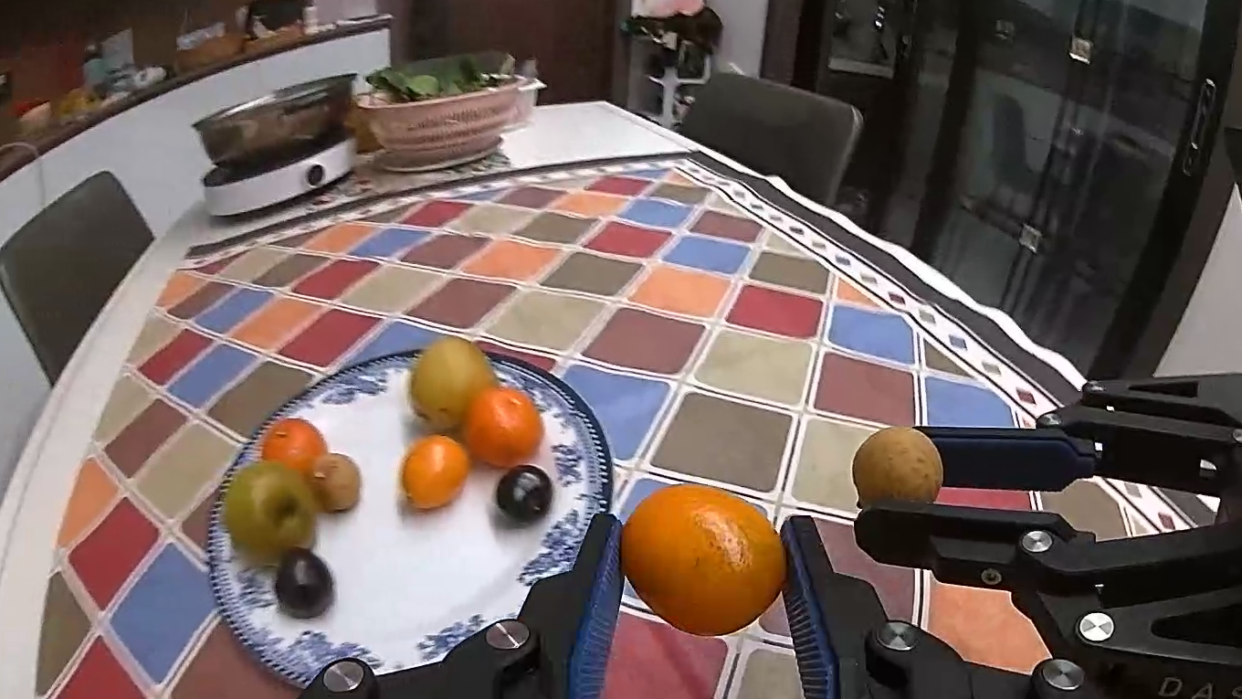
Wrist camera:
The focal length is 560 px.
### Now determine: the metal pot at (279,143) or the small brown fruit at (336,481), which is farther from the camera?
metal pot

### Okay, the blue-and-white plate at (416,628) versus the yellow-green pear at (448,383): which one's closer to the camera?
blue-and-white plate

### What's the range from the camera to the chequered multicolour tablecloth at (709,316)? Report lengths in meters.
0.400

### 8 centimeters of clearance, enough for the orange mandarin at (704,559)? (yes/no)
yes

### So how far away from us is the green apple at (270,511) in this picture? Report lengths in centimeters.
18.4

